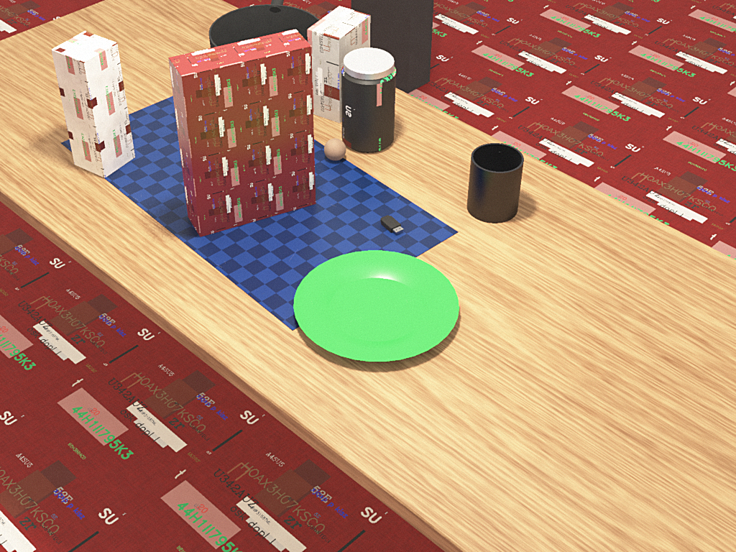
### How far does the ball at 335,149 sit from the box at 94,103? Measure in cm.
The 3D distance between the box at 94,103 and the ball at 335,149 comes to 38 centimetres.

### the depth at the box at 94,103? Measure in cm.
From the viewpoint of this photo, the box at 94,103 is 166 centimetres away.

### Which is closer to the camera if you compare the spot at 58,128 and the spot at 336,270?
Checking the spot at 58,128 against the spot at 336,270, the one with less depth is the spot at 336,270.

